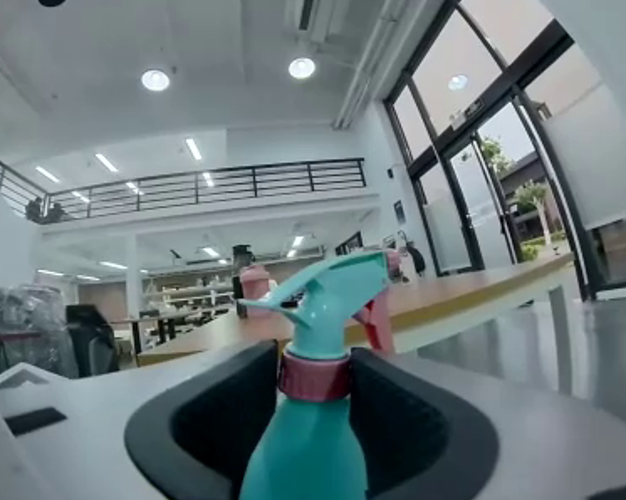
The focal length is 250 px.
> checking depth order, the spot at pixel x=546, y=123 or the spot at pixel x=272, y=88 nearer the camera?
the spot at pixel x=546, y=123
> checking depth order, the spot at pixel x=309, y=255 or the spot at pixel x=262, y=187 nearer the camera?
the spot at pixel x=262, y=187
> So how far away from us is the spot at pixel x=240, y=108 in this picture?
roughly 461 cm
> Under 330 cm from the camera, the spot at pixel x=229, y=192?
no
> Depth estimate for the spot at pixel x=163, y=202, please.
roughly 459 cm
